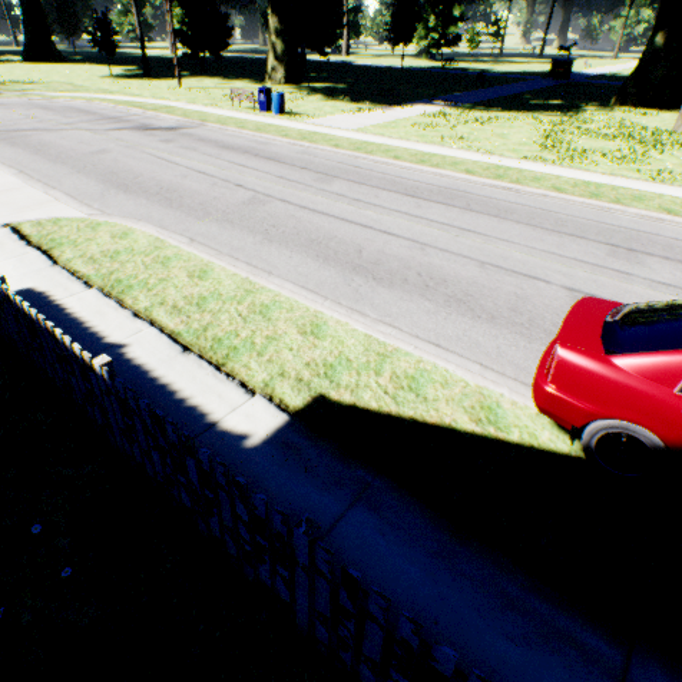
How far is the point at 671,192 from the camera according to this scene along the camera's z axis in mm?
13007

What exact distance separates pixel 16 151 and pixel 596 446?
62.6 ft

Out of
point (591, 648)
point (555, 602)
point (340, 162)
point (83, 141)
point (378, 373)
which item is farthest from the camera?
point (83, 141)

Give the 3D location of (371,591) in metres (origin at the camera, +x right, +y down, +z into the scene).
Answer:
(0.16, 1.35, 2.65)

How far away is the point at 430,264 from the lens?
29.3 feet

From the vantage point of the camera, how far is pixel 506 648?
3597 millimetres

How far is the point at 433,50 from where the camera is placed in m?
60.8

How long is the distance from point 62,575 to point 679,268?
10.9 metres

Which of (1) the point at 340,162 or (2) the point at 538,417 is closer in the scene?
(2) the point at 538,417

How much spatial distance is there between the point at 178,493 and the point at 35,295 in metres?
5.15

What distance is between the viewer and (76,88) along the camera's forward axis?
97.0ft

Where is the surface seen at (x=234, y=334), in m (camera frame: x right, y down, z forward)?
(-1.55, -0.11, 6.59)

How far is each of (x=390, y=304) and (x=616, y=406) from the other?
3835 millimetres

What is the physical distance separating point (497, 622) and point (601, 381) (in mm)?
2296

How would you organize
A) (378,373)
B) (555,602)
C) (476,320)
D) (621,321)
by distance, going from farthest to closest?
(476,320) → (378,373) → (621,321) → (555,602)

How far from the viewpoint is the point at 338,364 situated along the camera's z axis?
613cm

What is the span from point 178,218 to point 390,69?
4985 centimetres

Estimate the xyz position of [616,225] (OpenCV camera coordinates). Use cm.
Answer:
(657, -279, 1101)

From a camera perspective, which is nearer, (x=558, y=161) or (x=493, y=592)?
(x=493, y=592)

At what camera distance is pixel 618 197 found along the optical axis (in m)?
12.5

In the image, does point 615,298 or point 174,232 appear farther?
point 174,232

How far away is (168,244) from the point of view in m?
9.04

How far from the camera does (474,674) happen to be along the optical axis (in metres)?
2.37
